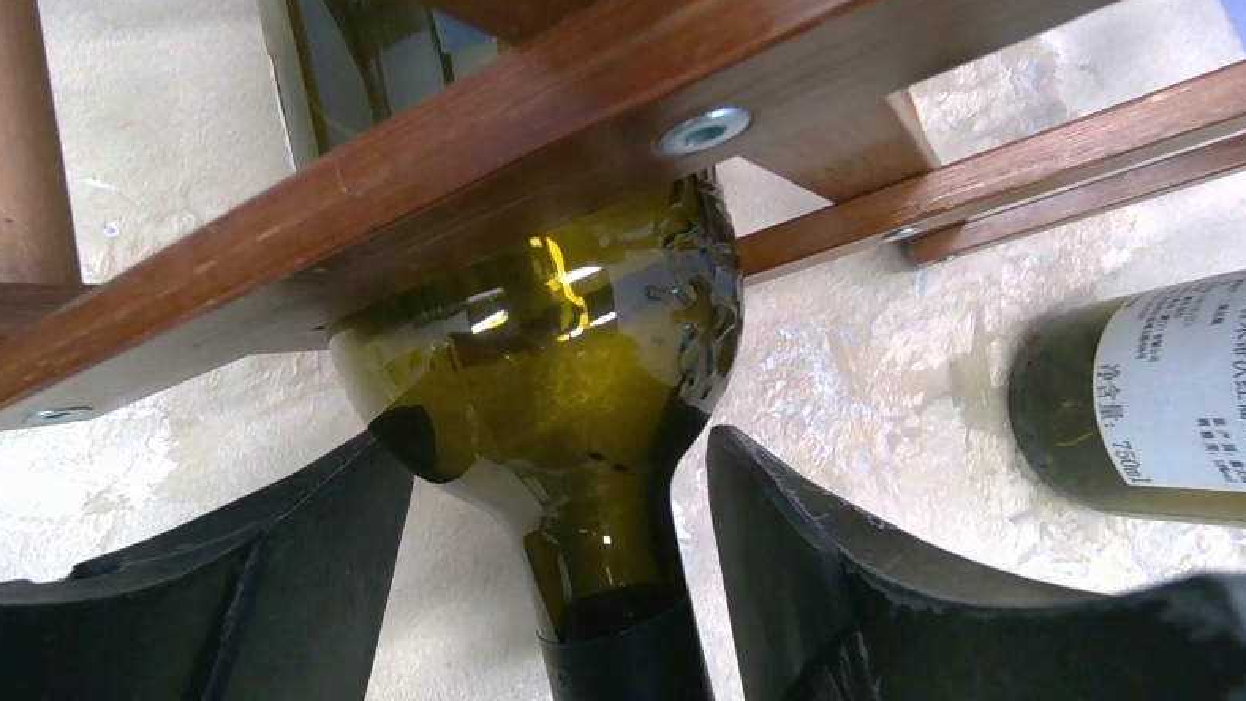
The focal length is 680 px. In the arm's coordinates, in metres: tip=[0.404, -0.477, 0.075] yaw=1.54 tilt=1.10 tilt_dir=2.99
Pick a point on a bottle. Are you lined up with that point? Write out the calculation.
Bottle: at (1131, 383)
Where the gripper would land, going straight down: (560, 437)
Offset right in the picture ≈ 0.167 m
Offset up in the picture ≈ 0.019 m
Picture right, in the arm's axes = (cos(yaw), sin(yaw)) = (cos(1.54), sin(1.54)) = (0.031, 1.000)
Picture up, in the arm's axes = (-sin(yaw), cos(yaw)) = (-1.000, 0.031)
Move = offset right × picture right + offset up × picture up = 0.167 × (0.031, 1.000) + 0.019 × (-1.000, 0.031) = (-0.014, 0.168) m
New position = tip + move = (0.404, -0.477) + (-0.014, 0.168) = (0.390, -0.309) m
Distance to move = √((-0.014)² + 0.168²) = 0.169 m
Lined up (within 0.02 m)? 0.169 ≥ 0.02, so no
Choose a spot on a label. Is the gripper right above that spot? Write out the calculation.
Label: at (1174, 364)
Where the gripper would land, going straight down: (560, 437)
Offset right in the picture ≈ 0.168 m
Offset up in the picture ≈ 0.023 m
Picture right, in the arm's axes = (cos(yaw), sin(yaw)) = (cos(1.54), sin(1.54)) = (0.031, 1.000)
Picture up, in the arm's axes = (-sin(yaw), cos(yaw)) = (-1.000, 0.031)
Move = offset right × picture right + offset up × picture up = 0.168 × (0.031, 1.000) + 0.023 × (-1.000, 0.031) = (-0.018, 0.169) m
New position = tip + move = (0.404, -0.477) + (-0.018, 0.169) = (0.386, -0.308) m
Distance to move = √((-0.018)² + 0.169²) = 0.170 m
Lined up (within 0.02 m)? 0.170 ≥ 0.02, so no
